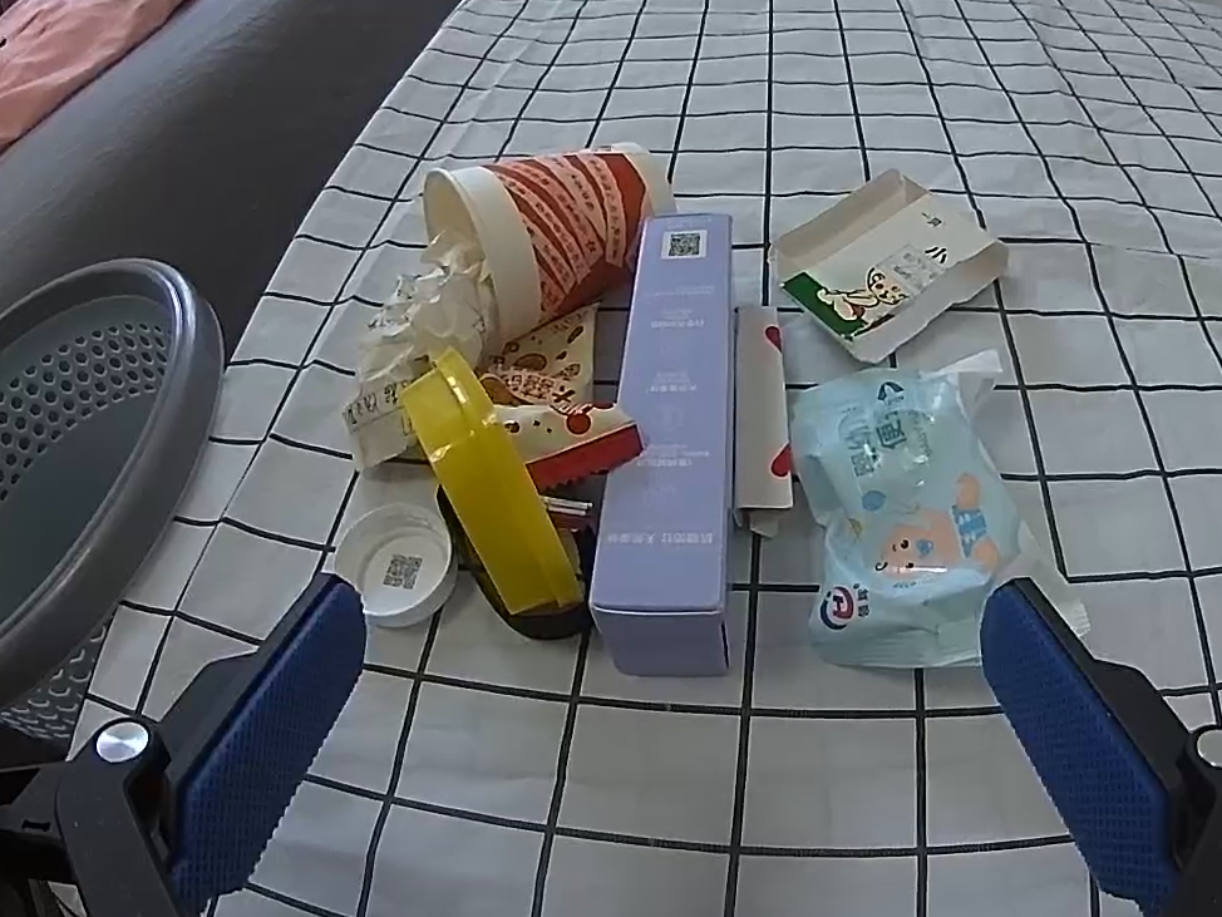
Measured from the camera, the yellow lid is 17.2 centimeters away.
Along its longest axis, the yellow lid measures 6.8 centimeters.
The paper cup at (551, 226) sits 25.7 centimeters from the camera.
The estimated distance from the lilac box at (663, 532) to the yellow lid at (502, 514) is 3.9 centimeters.
